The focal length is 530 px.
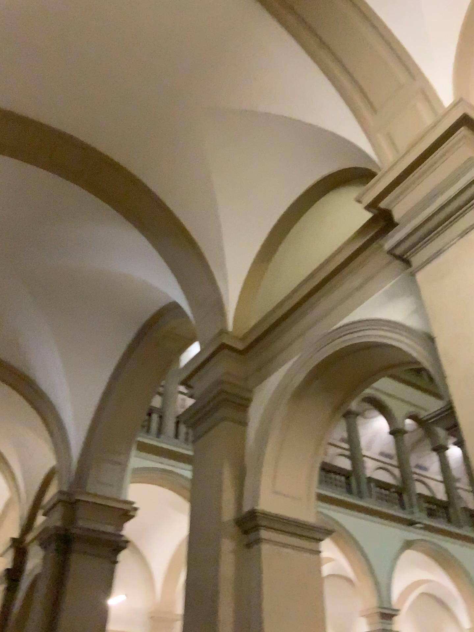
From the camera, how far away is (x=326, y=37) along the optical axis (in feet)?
13.4

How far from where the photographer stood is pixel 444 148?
3129 mm

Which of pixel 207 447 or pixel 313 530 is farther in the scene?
pixel 207 447

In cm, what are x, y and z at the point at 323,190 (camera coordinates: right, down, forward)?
(78, -113, 482)

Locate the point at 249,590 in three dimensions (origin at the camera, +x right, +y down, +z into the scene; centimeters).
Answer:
(8, 188, 362)

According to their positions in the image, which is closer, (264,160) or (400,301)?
(400,301)

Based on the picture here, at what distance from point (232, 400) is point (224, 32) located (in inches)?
123

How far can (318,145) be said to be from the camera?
4.36m

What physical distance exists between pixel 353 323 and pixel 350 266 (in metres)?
0.51

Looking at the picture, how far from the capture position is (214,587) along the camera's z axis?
3.66 meters

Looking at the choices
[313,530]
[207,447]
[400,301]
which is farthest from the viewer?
[207,447]

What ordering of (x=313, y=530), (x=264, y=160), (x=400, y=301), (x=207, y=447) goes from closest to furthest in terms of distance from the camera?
1. (x=400, y=301)
2. (x=313, y=530)
3. (x=207, y=447)
4. (x=264, y=160)

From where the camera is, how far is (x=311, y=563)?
385 cm

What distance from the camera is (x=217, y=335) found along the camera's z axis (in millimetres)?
4922

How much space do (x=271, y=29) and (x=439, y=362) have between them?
122 inches

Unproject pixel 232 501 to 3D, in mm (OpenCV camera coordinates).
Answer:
(-45, 1411, 4004)

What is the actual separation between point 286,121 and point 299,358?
6.57 feet

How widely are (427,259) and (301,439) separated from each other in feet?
6.06

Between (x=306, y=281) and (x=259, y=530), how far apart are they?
190cm

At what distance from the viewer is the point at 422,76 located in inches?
143

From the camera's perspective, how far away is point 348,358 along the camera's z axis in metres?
3.93

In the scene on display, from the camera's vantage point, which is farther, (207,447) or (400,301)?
(207,447)

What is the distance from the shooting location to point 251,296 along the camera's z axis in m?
4.92
